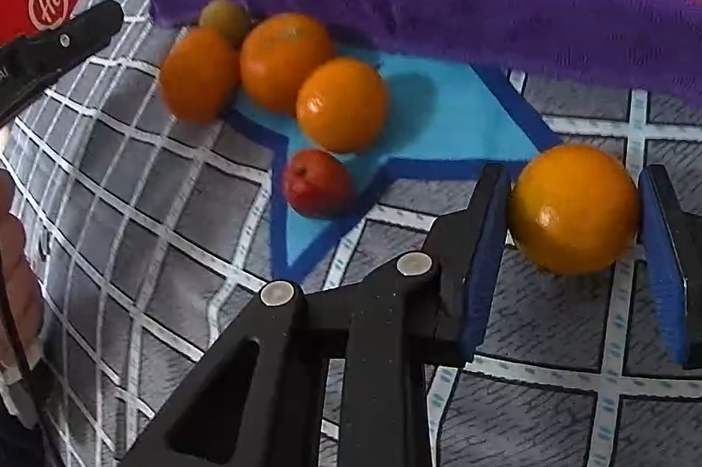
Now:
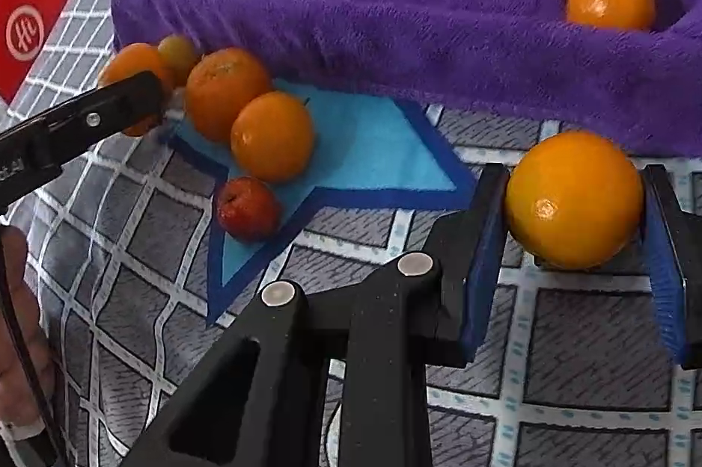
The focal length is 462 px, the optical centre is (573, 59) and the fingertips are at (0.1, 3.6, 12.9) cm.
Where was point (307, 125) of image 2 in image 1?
[380, 92]
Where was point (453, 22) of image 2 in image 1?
out of view
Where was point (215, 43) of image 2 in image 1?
[268, 8]
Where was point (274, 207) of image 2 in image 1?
[346, 179]
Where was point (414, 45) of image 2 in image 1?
[492, 11]
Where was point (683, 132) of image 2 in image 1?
out of view
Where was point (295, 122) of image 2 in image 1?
[366, 89]
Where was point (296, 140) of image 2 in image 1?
[368, 108]
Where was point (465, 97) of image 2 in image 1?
[549, 65]
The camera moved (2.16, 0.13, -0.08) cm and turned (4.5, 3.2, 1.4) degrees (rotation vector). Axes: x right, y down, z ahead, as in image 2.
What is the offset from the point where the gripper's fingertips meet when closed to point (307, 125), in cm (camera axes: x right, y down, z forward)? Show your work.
Match in image 1: (380, 92)
Lens distortion: too large to triangulate
Depth ≈ 14.2 cm
Right of the camera ≈ -9.3 cm
Down from the camera ≈ 2.3 cm
From the fingertips = (right, down, depth) - fingertips = (-9.3, 2.3, 14.2) - (0.1, 3.6, 12.9) = (-9.4, -1.3, 1.3) cm
Would closing now pinch that exact spot? no
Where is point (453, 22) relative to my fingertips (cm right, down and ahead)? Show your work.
Match in image 1: out of view, so can't triangulate
Depth ≈ 13.8 cm
Right of the camera = (x - centre x) · depth / focal length = (453 - 573) · 13.8 / 462 = -3.6 cm
Down from the camera = (y - centre y) · depth / focal length = (22 - 59) · 13.8 / 462 = -1.1 cm
From the fingertips = (right, down, depth) - fingertips = (-3.6, -1.1, 13.8) - (0.1, 3.6, 12.9) = (-3.7, -4.7, 0.9) cm
Would closing now pinch that exact spot? no
